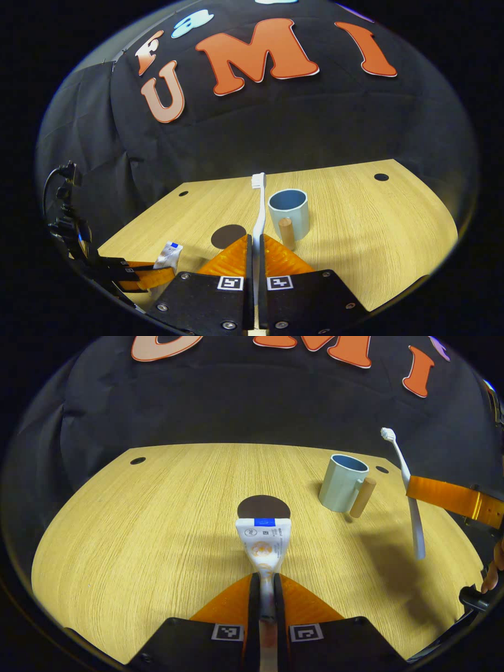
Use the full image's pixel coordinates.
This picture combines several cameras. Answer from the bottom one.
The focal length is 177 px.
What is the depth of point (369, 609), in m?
0.18
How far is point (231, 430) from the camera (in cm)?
57.9
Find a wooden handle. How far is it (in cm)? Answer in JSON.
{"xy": [362, 498], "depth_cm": 27.4}
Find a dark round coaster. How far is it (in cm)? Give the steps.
Pixel: (262, 507)
Endpoints: (238, 506), (288, 506)
Size in the image = 288 − 238 = 50 px
Physical size ≈ 9.9 cm
Distance = focal length × physical size / size in the image = 177 × 9.9 / 50 = 35.0 cm
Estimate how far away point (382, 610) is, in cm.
17.0
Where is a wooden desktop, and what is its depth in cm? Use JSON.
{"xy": [131, 542], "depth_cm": 23.4}
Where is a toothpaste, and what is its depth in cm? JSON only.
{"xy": [264, 542], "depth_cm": 14.2}
